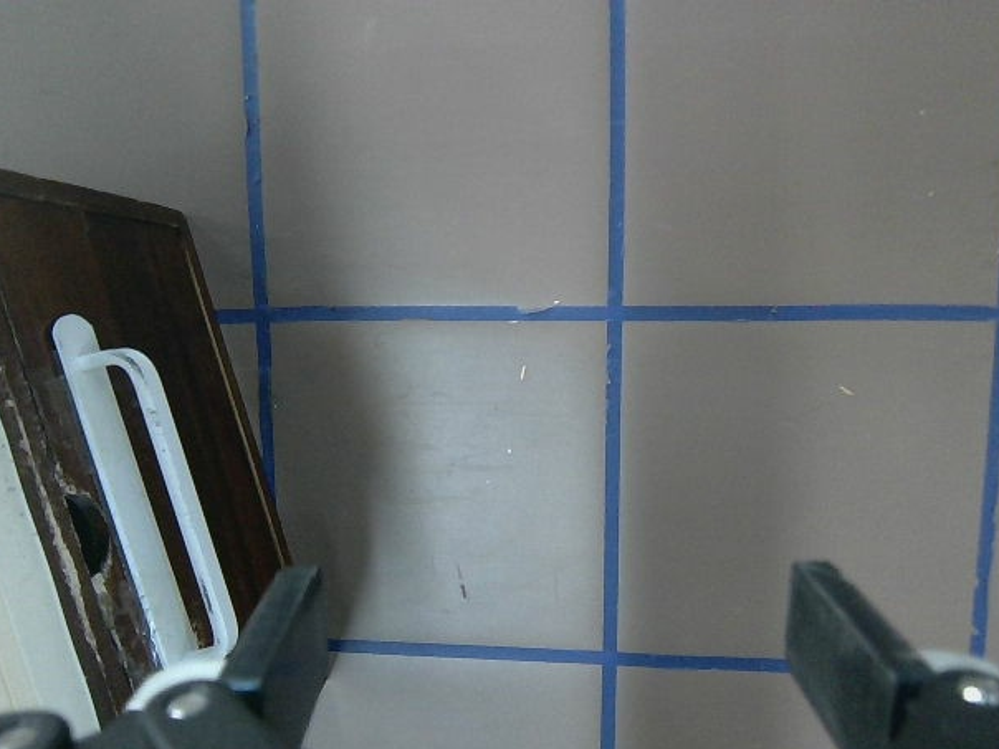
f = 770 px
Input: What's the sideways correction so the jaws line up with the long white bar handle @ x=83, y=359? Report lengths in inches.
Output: 8.4 inches left
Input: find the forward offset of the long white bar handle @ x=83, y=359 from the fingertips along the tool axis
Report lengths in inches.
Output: ~8.2 inches
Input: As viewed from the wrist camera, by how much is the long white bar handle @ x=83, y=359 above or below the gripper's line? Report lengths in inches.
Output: 0.4 inches up
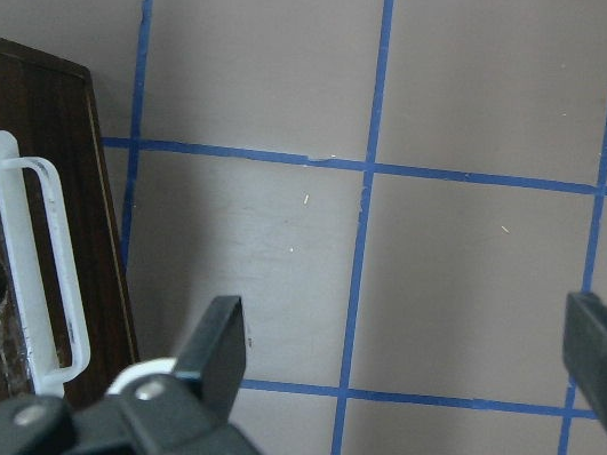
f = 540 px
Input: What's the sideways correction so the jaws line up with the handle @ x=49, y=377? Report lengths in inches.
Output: 9.4 inches left
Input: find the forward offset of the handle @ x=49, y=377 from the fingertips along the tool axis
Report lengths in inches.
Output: ~7.3 inches
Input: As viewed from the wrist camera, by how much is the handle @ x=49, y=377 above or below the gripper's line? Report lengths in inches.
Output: 5.7 inches down
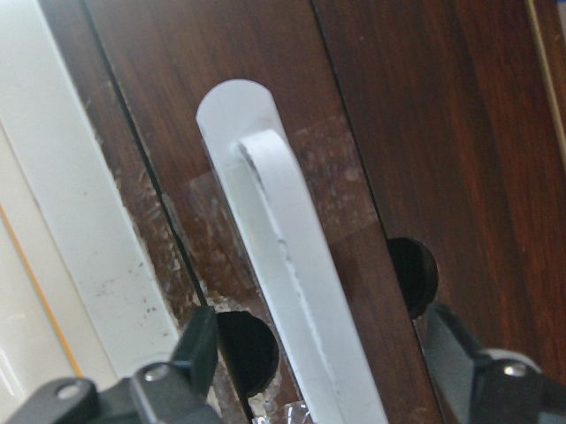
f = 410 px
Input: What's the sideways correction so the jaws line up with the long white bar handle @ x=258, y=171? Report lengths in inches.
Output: 0.8 inches left
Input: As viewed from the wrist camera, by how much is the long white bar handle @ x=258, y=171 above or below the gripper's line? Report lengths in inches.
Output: 2.2 inches up
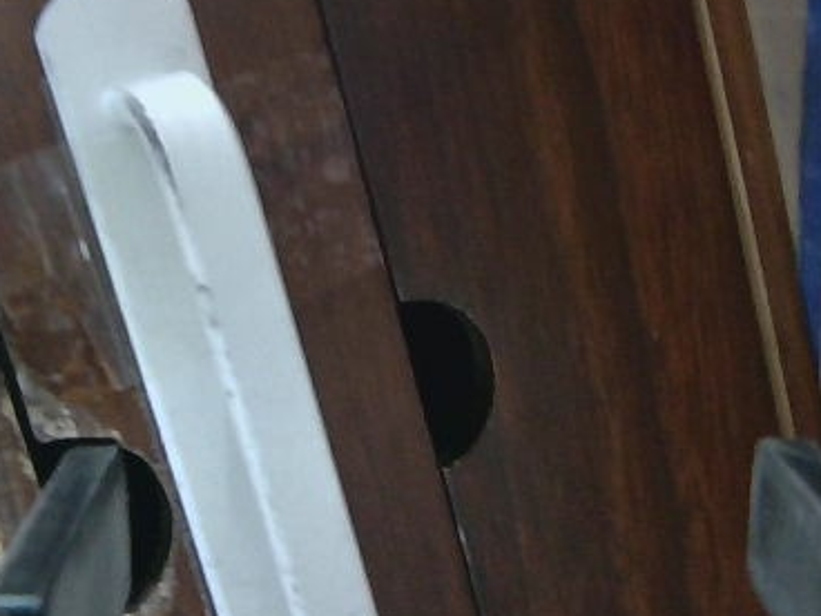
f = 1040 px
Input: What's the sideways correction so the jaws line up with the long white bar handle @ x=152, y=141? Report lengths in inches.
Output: 1.8 inches left
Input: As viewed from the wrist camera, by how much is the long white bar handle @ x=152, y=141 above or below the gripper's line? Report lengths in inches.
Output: 1.7 inches up
